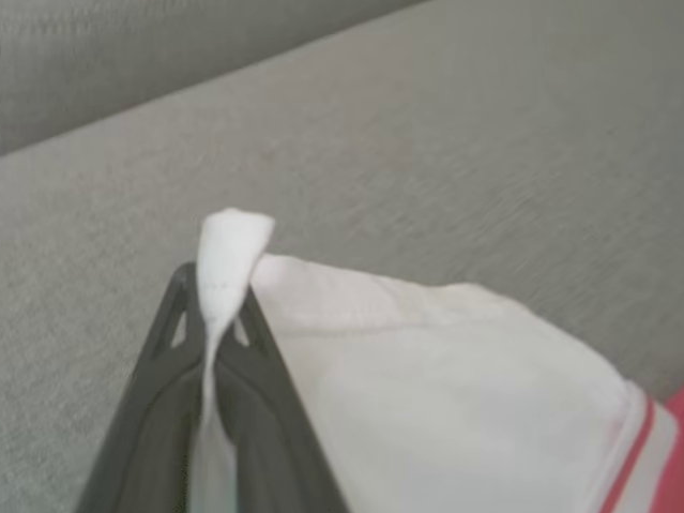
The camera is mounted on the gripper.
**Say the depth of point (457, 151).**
24.0 cm.

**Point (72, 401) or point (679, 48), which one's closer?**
Point (72, 401).

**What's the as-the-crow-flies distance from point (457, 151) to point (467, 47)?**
8.7 cm.

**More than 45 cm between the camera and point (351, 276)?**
No.

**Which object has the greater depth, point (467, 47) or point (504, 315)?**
Point (467, 47).

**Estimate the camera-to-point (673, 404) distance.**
19.0 cm.

